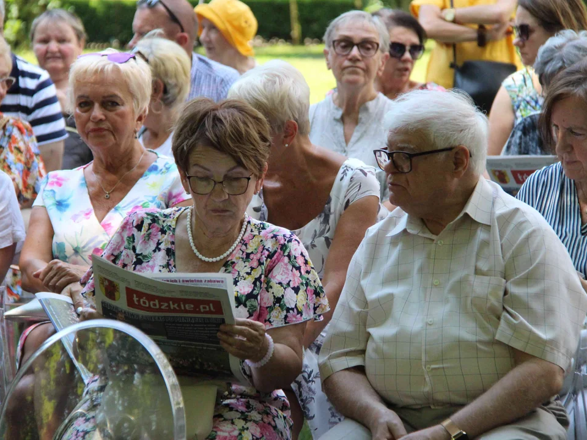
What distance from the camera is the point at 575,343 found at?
5099 millimetres

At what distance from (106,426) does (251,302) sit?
0.89 m

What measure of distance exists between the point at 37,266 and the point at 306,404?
1.41 meters

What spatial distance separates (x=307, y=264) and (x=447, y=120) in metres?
0.71

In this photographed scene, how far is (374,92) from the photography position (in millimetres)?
10233

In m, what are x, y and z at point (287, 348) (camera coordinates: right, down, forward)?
(-0.02, 0.42, 5.20)

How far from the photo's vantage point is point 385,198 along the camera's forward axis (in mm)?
8881

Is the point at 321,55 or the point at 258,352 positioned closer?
the point at 258,352

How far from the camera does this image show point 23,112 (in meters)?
11.0

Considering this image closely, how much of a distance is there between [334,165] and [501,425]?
2.42 metres

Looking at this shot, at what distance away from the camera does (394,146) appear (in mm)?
5495

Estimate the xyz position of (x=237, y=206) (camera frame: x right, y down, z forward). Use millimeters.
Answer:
(-194, -45, 5423)

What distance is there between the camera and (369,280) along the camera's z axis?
5538 millimetres

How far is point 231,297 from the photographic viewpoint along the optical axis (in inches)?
173

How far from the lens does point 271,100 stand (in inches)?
265

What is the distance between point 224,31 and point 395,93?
2718mm

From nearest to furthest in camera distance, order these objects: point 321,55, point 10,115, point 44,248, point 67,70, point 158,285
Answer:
point 158,285, point 44,248, point 10,115, point 67,70, point 321,55

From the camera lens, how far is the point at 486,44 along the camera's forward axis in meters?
13.0

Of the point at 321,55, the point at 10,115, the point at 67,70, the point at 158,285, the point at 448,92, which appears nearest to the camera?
the point at 158,285

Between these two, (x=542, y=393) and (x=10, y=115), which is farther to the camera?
(x=10, y=115)

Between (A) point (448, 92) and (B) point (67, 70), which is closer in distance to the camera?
(A) point (448, 92)

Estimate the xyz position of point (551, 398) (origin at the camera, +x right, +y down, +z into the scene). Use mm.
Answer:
(841, 581, 5103)

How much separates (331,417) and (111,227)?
151cm
